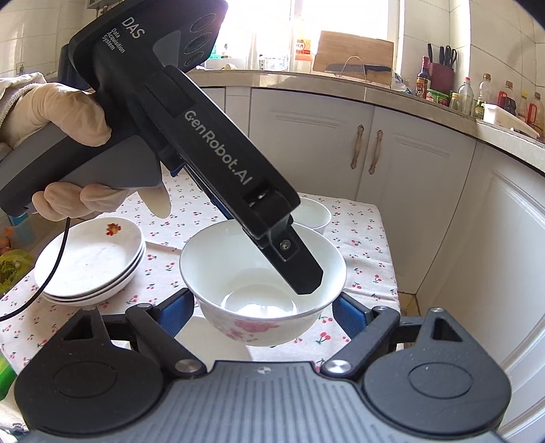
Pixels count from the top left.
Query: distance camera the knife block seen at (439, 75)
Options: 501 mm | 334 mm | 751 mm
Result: 751 mm
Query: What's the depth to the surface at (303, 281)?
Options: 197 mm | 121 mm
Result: 121 mm
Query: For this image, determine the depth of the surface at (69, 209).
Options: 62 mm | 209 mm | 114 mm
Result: 114 mm
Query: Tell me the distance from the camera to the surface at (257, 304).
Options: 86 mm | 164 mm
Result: 164 mm
